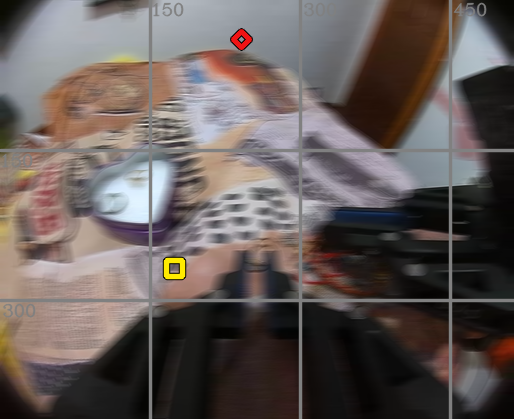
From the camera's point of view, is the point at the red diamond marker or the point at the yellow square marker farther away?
the point at the red diamond marker
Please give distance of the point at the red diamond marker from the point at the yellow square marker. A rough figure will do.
149 cm
